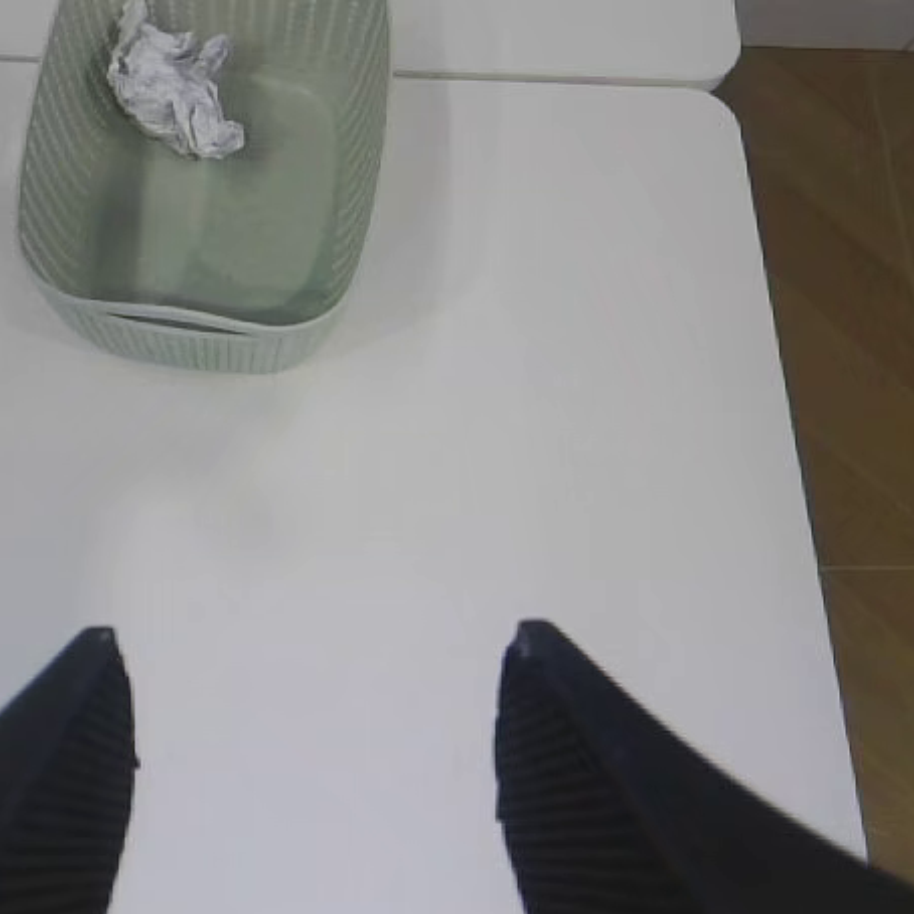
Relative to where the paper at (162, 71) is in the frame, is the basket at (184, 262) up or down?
down
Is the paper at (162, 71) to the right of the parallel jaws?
No
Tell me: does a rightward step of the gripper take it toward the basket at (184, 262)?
No
